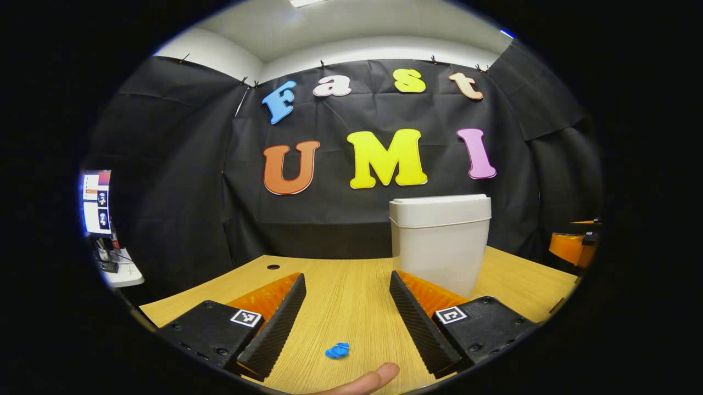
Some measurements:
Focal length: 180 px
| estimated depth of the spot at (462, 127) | 68.0 cm |
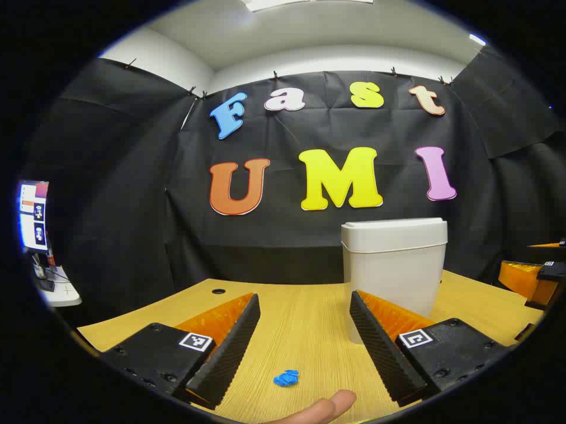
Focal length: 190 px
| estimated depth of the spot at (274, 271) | 72.4 cm |
